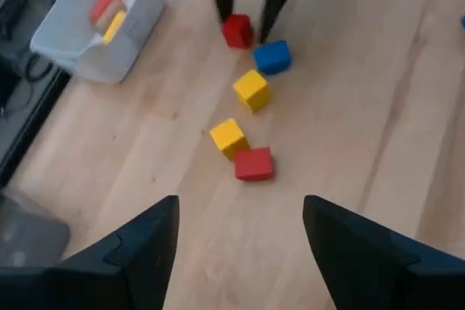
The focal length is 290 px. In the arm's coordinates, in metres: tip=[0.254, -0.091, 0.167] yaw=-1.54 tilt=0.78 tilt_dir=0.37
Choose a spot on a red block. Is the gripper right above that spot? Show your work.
Red block: at (254, 158)
Where the gripper would land: (284, 247)
Error right in the picture ≈ -0.020 m
Error up in the picture ≈ 0.088 m
Picture right, in the arm's axes = (cos(yaw), sin(yaw)) = (cos(-1.54), sin(-1.54)) = (0.031, -1.000)
Picture up, in the arm's axes = (-sin(yaw), cos(yaw)) = (1.000, 0.031)
Move = error right * picture right + error up * picture up = -0.020 * (0.031, -1.000) + 0.088 * (1.000, 0.031) = (0.087, 0.023) m
New position = tip + move = (0.254, -0.091) + (0.087, 0.023) = (0.341, -0.068) m
Length of the move = sqrt(0.087^2 + 0.023^2) = 0.090 m
Lined up (within 0.02 m)? 0.090 >= 0.02, so no
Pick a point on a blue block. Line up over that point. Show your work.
Blue block: at (271, 55)
Where the gripper would land: (284, 247)
Error right in the picture ≈ 0.008 m (as if seen from straight overhead; perspective puts the point's pixel left of the landing spot)
Error up in the picture ≈ 0.215 m
Picture right, in the arm's axes = (cos(yaw), sin(yaw)) = (cos(-1.54), sin(-1.54)) = (0.031, -1.000)
Picture up, in the arm's axes = (-sin(yaw), cos(yaw)) = (1.000, 0.031)
Move = error right * picture right + error up * picture up = 0.008 * (0.031, -1.000) + 0.215 * (1.000, 0.031) = (0.215, -0.001) m
New position = tip + move = (0.254, -0.091) + (0.215, -0.001) = (0.469, -0.092) m
Length of the move = sqrt(0.215^2 + (-0.001)^2) = 0.215 m
Already lined up (within 0.02 m)? 0.215 >= 0.02, so no
